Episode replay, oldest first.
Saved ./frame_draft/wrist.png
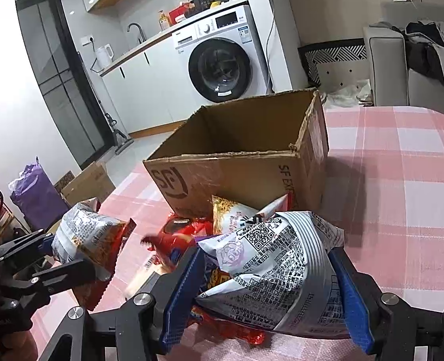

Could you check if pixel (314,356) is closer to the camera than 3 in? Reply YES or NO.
NO.
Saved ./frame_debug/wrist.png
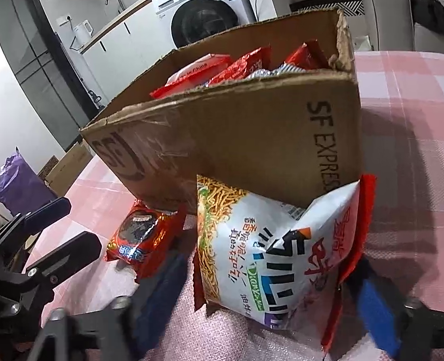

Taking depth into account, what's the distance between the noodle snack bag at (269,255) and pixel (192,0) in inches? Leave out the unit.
82.1
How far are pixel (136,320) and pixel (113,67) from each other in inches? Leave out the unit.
127.1
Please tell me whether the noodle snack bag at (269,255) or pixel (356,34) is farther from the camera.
pixel (356,34)
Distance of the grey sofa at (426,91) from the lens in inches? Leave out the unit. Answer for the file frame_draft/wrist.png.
39.0
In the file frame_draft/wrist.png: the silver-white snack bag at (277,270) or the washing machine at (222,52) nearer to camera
silver-white snack bag
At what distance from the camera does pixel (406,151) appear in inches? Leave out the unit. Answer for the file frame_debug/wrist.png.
6.9
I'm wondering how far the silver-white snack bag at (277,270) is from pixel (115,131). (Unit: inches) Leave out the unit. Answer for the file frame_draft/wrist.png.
138.7
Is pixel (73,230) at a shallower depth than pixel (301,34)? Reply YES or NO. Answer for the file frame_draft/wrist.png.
YES.
